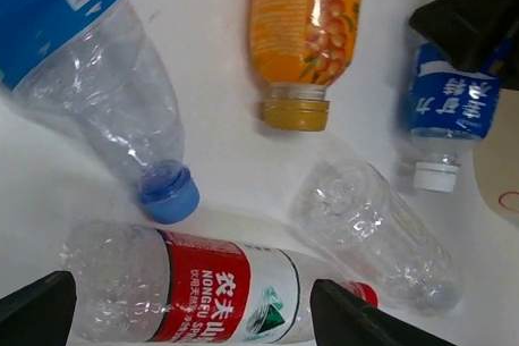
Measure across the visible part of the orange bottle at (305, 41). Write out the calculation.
True size ~ 6.1 cm
Edge pixels: (250, 36), (354, 47)
Size in pixels = sqrt((354 - 250)**2 + (47 - 36)**2) = 105 px
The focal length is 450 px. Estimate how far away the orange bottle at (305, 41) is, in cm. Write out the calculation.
Depth = focal length * true size / size in pixels = 450 * 6.1 / 105 = 26.1 cm
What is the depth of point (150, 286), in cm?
21.7
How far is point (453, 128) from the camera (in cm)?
32.7
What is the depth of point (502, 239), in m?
0.510
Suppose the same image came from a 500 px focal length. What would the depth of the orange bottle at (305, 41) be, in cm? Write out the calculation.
Depth = focal length * true size / size in pixels = 500 * 6.1 / 105 = 29.0 cm
